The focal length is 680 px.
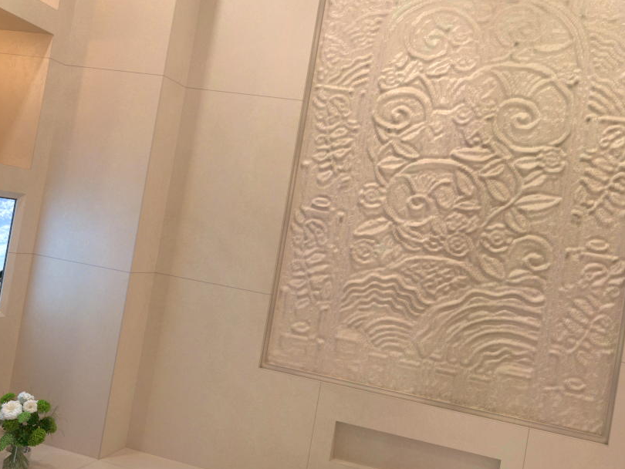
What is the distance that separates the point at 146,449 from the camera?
7.63 ft

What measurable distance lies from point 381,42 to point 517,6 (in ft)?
1.41

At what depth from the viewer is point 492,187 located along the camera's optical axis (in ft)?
6.78

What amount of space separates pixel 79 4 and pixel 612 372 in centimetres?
204

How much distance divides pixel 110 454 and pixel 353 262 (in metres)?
1.01

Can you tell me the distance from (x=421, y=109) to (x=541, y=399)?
950mm

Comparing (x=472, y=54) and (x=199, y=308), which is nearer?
(x=472, y=54)

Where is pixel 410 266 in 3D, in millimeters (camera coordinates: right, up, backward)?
(305, -100, -2126)

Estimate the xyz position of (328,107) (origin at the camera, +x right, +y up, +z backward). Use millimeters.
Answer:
(52, 414, -2225)

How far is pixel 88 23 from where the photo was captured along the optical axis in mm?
2294

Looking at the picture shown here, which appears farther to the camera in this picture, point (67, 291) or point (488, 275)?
point (67, 291)

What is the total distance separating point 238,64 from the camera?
2.29 metres

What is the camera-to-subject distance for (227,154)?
229cm

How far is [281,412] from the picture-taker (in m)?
2.20

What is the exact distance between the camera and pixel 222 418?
2.25 metres

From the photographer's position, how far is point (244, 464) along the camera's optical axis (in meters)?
2.22

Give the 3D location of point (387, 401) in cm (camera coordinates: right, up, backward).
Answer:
(23, -51, -210)

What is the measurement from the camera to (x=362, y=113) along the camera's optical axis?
7.19 ft

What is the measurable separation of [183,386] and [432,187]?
105 centimetres

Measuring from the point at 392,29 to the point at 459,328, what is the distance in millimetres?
966
